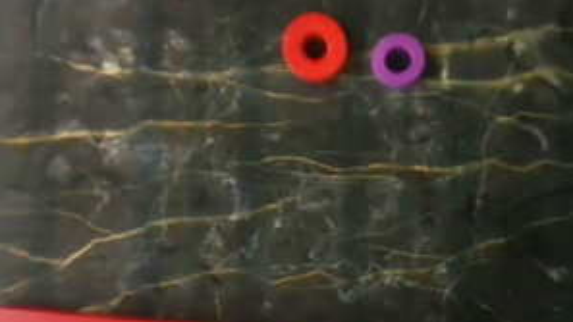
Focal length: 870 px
Q: What distance separates the orange-red Hanoi block seen at (x=315, y=47) from the camera?
A: approximately 33.2 centimetres
Q: Does point (x=251, y=107) sit beyond the 21 centimetres mark from the camera? Return a boolean.
A: true
Q: the depth at point (x=398, y=162)?
A: approximately 32.4 centimetres
Q: What's the z-distance of point (x=546, y=141) from the camera?
A: approximately 31.6 centimetres
Q: distance camera point (x=80, y=35)
A: approximately 34.5 centimetres
Q: How far is point (x=124, y=168) from the orange-red Hanoi block seen at (x=315, y=47)?
A: approximately 8.6 centimetres
Q: Give the depth of point (x=444, y=157) relative to the camera.
A: approximately 32.1 centimetres
